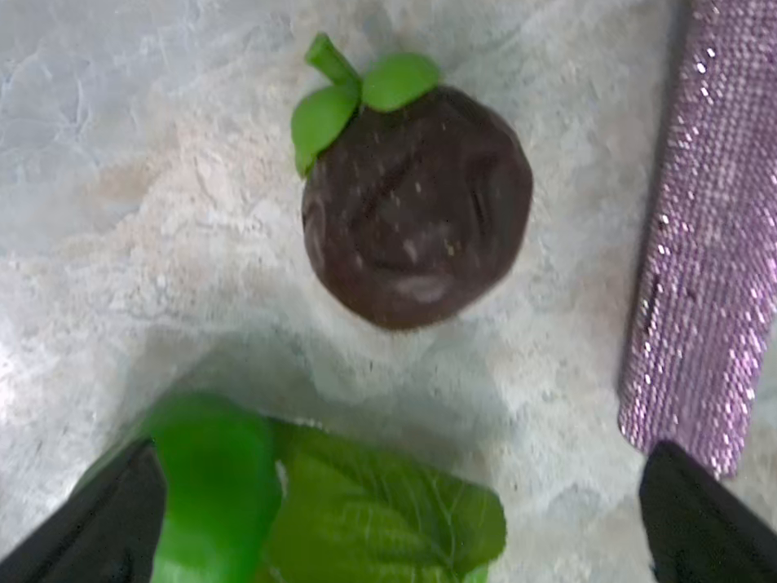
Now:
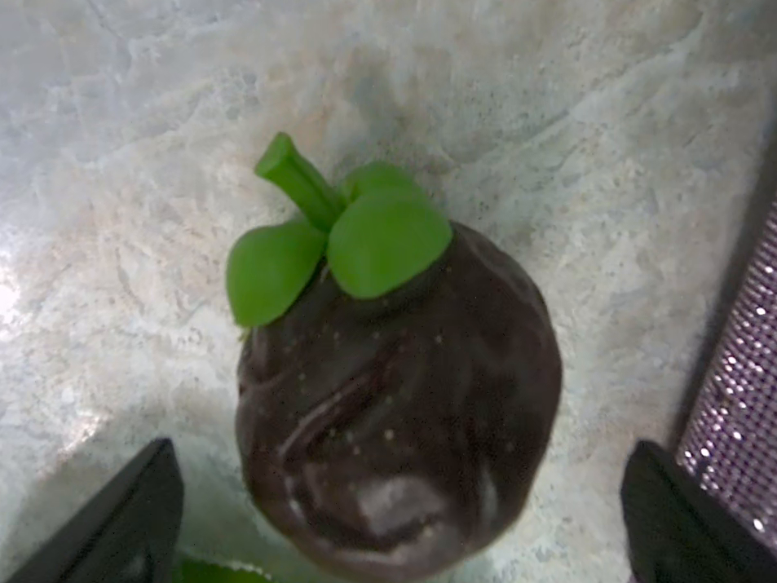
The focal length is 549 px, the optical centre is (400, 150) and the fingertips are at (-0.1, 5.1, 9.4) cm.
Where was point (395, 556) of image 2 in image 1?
[433, 285]
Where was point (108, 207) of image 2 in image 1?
[187, 125]
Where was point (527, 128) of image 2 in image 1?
[491, 42]
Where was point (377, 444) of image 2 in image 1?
[411, 196]
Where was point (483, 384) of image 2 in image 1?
[477, 156]
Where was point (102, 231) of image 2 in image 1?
[183, 144]
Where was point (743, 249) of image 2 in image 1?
[666, 124]
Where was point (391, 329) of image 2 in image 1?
[411, 125]
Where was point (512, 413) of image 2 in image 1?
[498, 177]
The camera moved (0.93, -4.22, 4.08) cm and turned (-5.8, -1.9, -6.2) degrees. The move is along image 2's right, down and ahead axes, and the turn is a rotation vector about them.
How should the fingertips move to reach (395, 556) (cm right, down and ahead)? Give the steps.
In image 1: (433, 285)
Lens distortion: small
Without the rotation = (433, 285) rotated by (5.8, 1.9, 6.2) degrees = (439, 231)
Parallax in y = 231 - 556 = -325 px
Pixels from centre = 231 - 150 = 81 px
Depth = (focal length * move down - pixels from centre * move ahead) / parallax = (549 * (-4.22) - 81 * 4.08) / (-325) = (-2316.78 - 330.48) / (-325) = -2647.26 / (-325) = 8.1 cm
Right of the camera ~ -0.1 cm
Down from the camera ~ 5.6 cm
Offset = (right, down, depth) - fingertips = (-0.1, 5.6, 8.1) - (-0.1, 5.1, 9.4) = (0.0, 0.5, -1.3) cm
If I closed now, would that point be between the fingertips? yes
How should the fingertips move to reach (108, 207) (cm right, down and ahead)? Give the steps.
In image 1: (187, 125)
Lens distortion: small
Without the rotation = (187, 125) rotated by (5.8, 1.9, 6.2) degrees = (212, 48)
Parallax in y = 48 - 207 = -159 px
Pixels from centre = 48 - 150 = -102 px
Depth = (focal length * move down - pixels from centre * move ahead) / parallax = (549 * (-4.22) - (-102) * 4.08) / (-159) = (-2316.78 - (-416.16)) / (-159) = -1900.62 / (-159) = 12.0 cm
Right of the camera = (x - centre x) * depth / focal length = (108 - 400) * 12.0 / 549 = -6.4 cm
Down from the camera = (y - centre y) * depth / focal length = (207 - 150) * 12.0 / 549 = 1.2 cm
Offset = (right, down, depth) - fingertips = (-6.4, 1.2, 12.0) - (-0.1, 5.1, 9.4) = (-6.3, -3.9, 2.6) cm
If I closed now, would that point be between the fingertips? no
